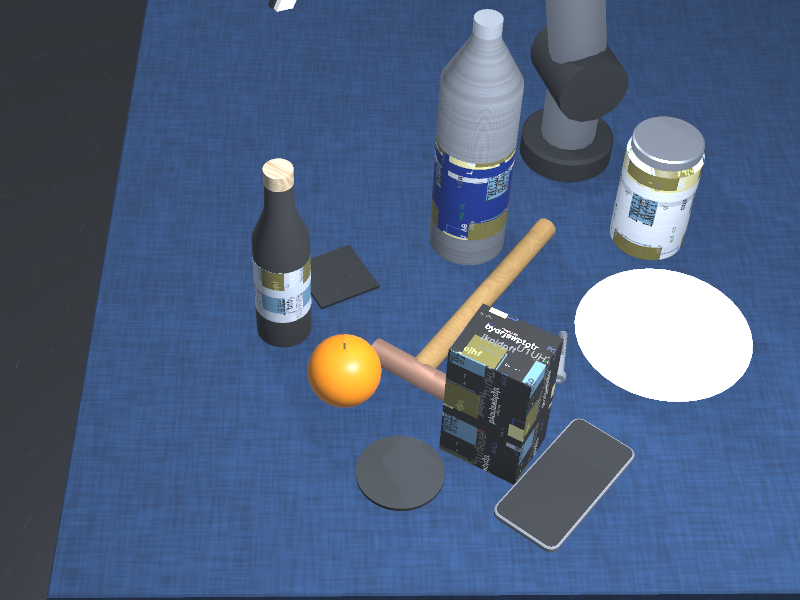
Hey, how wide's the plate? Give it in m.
0.19
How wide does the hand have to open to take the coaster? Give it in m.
0.09
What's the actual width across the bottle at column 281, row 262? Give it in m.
0.06
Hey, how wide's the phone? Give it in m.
0.07
